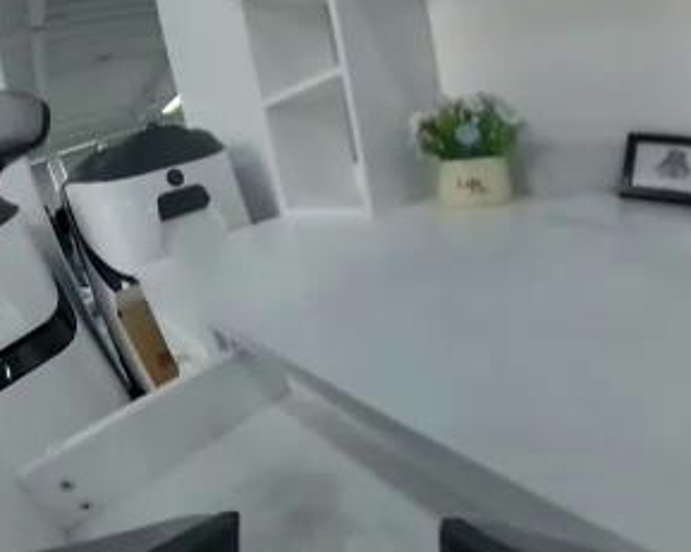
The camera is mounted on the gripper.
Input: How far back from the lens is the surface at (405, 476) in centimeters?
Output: 26.3 centimeters
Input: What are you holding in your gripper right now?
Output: Nothing
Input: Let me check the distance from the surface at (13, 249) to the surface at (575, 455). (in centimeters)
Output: 122.4 centimeters
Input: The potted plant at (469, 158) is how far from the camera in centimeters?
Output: 55.7 centimeters
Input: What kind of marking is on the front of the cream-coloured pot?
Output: Dark lettering
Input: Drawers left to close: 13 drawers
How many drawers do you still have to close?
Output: You still have 13 drawers to close.
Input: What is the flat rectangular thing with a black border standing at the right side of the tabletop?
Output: It is a picture frame.
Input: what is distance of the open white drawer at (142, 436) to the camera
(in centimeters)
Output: 28.8 centimeters
